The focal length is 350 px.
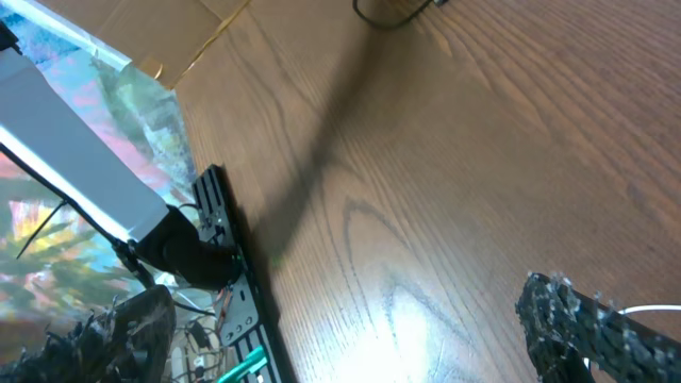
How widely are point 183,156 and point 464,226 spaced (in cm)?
90.1

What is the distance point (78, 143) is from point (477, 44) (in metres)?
0.44

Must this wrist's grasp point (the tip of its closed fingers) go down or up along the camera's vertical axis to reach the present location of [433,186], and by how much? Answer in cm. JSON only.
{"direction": "up", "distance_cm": 3.8}

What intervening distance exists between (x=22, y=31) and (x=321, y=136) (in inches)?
25.16

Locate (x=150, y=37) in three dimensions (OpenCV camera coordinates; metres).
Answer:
(-0.411, -0.334, 0.753)

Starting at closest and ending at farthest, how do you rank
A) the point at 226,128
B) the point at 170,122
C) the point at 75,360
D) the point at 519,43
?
1. the point at 75,360
2. the point at 519,43
3. the point at 226,128
4. the point at 170,122

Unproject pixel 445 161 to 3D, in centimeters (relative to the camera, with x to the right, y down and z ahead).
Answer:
(12.3, -3.2, 39.4)

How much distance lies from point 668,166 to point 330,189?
341mm

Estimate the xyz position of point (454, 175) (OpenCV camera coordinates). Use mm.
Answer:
(130, -16, 382)

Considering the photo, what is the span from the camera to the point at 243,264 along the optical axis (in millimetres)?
477

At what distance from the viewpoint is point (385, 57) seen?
19.47 inches

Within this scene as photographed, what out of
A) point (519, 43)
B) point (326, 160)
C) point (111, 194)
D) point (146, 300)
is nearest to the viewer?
point (146, 300)

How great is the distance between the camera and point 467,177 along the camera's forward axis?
37.4cm

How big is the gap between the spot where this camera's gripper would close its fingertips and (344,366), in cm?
32.7

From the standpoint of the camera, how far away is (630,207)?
290mm

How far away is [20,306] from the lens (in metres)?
1.15

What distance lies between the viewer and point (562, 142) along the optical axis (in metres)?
0.34

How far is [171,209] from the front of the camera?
1.309 ft

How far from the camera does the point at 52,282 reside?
113.4cm

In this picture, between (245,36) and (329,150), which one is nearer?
(329,150)

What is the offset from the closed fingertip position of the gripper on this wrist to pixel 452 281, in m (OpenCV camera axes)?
(0.117, 0.058, 0.253)

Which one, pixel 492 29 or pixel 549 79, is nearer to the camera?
pixel 549 79

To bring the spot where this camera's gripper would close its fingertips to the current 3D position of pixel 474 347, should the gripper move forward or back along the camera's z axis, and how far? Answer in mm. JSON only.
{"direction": "forward", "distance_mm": 223}

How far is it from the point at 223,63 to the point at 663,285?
77.3cm

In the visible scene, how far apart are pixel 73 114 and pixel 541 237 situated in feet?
1.44

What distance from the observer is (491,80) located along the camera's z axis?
0.40 meters

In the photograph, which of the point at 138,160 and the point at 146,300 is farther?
the point at 138,160
